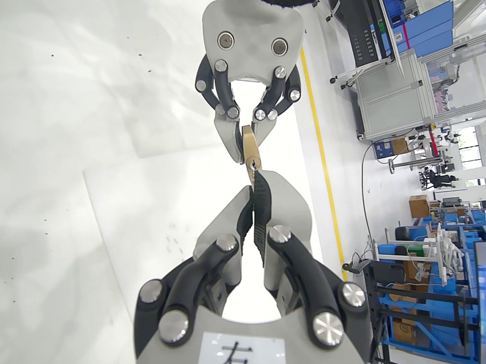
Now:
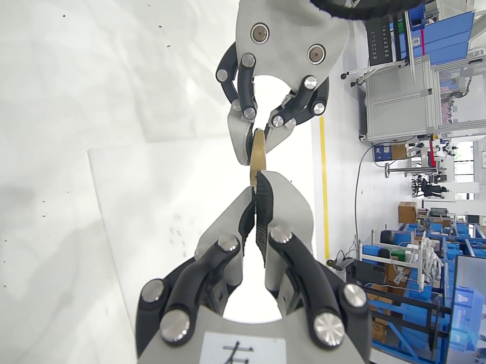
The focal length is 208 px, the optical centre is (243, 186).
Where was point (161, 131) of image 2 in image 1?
[150, 148]
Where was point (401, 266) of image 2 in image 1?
[421, 261]
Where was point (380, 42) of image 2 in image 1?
[364, 43]
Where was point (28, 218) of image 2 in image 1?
[31, 238]
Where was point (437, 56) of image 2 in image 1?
[422, 48]
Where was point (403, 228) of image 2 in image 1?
[418, 222]
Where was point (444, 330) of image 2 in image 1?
[474, 322]
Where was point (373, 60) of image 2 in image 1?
[359, 61]
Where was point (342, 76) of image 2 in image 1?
[331, 81]
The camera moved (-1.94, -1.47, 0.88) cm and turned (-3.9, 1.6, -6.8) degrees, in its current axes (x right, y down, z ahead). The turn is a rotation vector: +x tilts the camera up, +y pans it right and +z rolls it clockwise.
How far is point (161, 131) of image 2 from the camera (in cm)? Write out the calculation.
Match in image 1: (150, 148)
Lens distortion: small
Without the rotation = (150, 148) rotated by (3.9, -1.6, 6.8) degrees = (147, 121)
Shift in x = 147 − 161 = -14 px
Pixels from centre = 147 − 243 = -96 px
Depth = (focal length × move right − pixels from centre × move ahead) / shift = (208 × (-1.94) − (-96) × 0.88) / (-14) = (-403.52 − (-84.48)) / (-14) = -319.04 / (-14) = 22.8 cm
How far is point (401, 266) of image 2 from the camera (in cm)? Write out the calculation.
Match in image 1: (421, 261)
Lens distortion: too large to triangulate
Depth by eye ≈ 259.3 cm
